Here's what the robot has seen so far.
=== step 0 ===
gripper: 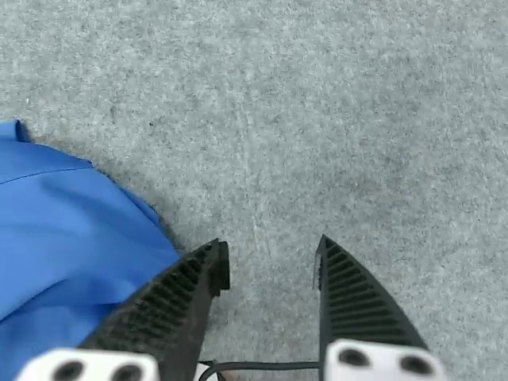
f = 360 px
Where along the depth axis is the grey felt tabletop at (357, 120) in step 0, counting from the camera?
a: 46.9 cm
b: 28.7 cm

b: 28.7 cm

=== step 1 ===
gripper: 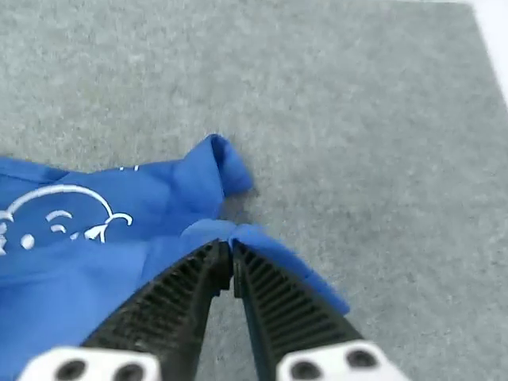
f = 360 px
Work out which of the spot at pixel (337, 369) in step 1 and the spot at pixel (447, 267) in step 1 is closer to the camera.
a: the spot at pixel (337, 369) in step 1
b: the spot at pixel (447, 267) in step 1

a: the spot at pixel (337, 369) in step 1

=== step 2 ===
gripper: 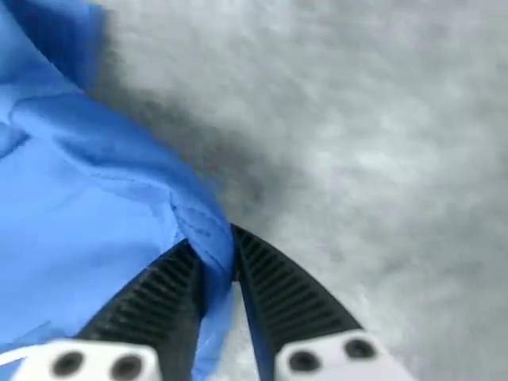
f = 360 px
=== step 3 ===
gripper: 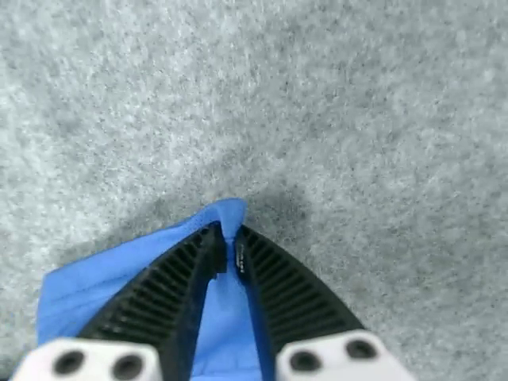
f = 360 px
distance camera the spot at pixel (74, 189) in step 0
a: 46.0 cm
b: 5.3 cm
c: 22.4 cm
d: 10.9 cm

c: 22.4 cm

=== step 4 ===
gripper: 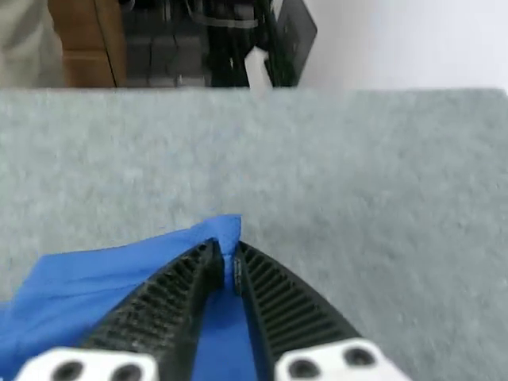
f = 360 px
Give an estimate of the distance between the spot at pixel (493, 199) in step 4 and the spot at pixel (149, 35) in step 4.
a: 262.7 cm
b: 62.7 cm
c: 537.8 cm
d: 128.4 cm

d: 128.4 cm

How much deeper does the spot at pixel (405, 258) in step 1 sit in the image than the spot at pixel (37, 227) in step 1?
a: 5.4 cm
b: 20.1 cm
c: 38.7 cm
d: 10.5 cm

d: 10.5 cm

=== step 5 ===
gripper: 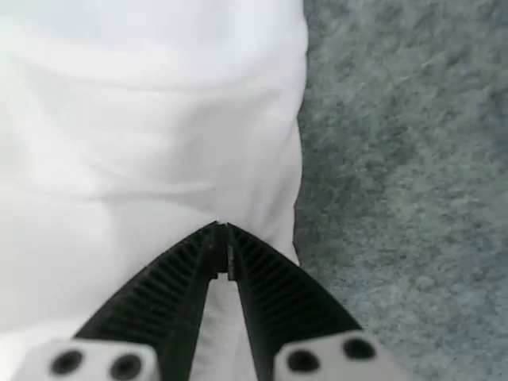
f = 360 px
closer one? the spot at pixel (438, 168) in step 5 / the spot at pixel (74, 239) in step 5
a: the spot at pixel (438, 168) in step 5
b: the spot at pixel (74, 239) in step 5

a: the spot at pixel (438, 168) in step 5

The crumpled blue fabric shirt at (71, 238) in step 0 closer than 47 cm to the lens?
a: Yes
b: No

a: Yes

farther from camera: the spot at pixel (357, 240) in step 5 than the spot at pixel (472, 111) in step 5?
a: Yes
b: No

a: Yes

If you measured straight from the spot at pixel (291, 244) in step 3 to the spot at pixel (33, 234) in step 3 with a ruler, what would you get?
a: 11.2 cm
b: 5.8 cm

a: 11.2 cm

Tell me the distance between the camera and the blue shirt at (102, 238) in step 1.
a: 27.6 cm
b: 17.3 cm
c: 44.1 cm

a: 27.6 cm

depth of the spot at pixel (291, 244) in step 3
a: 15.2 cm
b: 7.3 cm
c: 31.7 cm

a: 15.2 cm

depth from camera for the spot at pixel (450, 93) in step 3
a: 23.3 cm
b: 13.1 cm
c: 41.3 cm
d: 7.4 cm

b: 13.1 cm

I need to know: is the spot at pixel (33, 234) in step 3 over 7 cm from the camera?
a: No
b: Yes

b: Yes

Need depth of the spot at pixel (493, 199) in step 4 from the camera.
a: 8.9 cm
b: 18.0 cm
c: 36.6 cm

c: 36.6 cm

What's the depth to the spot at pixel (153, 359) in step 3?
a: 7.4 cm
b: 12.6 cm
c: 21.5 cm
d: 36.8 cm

a: 7.4 cm

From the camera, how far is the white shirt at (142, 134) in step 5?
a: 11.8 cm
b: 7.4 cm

a: 11.8 cm

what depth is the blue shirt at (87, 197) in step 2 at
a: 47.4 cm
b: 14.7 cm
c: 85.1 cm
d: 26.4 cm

b: 14.7 cm

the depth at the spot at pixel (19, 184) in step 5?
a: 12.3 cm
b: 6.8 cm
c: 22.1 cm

a: 12.3 cm

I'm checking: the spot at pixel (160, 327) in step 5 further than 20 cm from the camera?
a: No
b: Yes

a: No

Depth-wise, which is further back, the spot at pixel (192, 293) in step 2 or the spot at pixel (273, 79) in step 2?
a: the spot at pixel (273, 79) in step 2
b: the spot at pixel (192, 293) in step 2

a: the spot at pixel (273, 79) in step 2

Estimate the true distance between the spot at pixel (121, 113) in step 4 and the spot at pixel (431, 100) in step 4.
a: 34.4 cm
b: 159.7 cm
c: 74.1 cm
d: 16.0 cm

a: 34.4 cm

